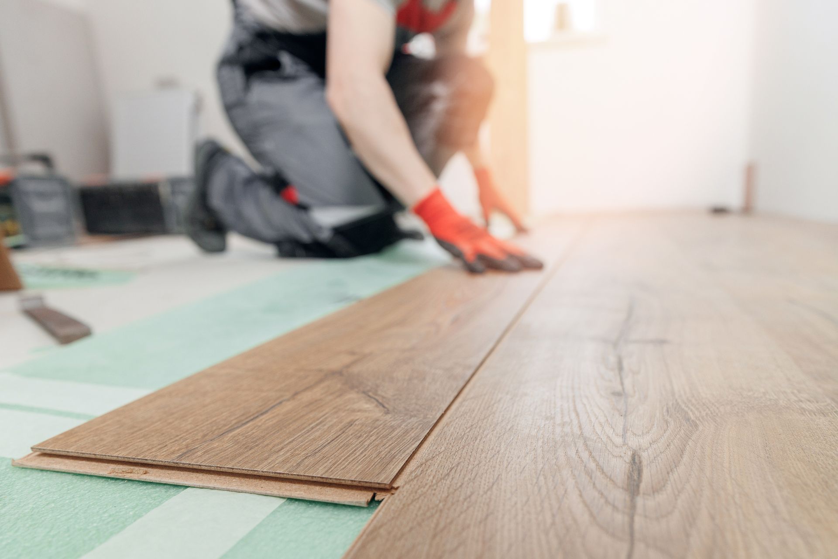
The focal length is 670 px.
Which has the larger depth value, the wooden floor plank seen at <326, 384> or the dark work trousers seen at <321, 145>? dark work trousers
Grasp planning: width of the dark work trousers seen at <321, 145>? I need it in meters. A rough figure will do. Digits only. 0.46
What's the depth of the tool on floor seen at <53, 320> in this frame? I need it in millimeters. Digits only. 835
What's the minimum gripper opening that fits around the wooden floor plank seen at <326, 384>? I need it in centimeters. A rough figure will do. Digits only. 16
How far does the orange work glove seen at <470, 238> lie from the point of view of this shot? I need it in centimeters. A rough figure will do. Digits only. 105
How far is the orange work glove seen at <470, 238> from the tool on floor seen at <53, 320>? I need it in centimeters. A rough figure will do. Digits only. 59
